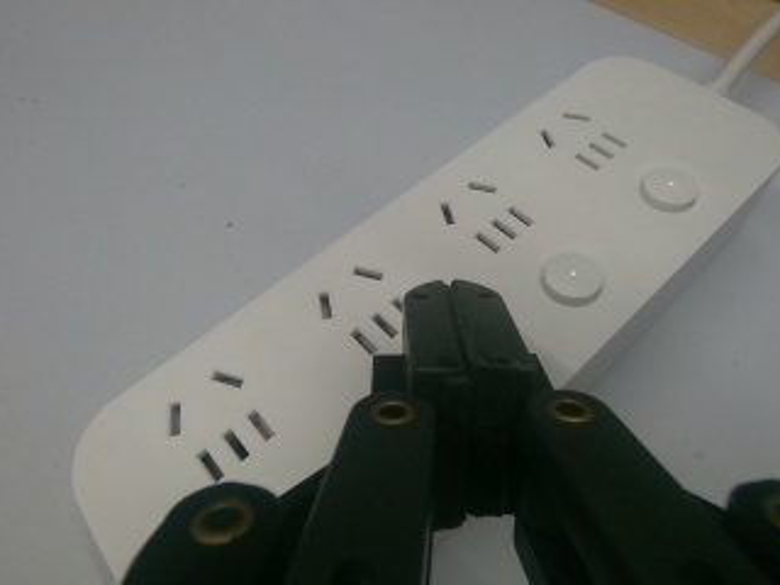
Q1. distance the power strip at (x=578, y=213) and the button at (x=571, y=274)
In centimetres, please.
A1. approx. 2.2 centimetres

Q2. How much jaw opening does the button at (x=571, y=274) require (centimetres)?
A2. approx. 1.5 centimetres

